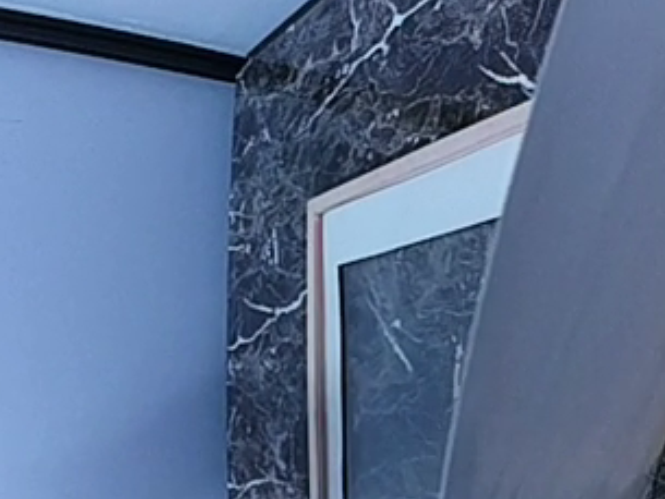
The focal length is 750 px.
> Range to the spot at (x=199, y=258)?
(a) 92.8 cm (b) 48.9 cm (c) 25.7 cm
a
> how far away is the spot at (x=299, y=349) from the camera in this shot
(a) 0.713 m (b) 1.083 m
a
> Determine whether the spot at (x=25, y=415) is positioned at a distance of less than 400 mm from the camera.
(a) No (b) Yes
a
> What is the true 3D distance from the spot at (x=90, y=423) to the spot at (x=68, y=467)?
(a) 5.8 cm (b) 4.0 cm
a
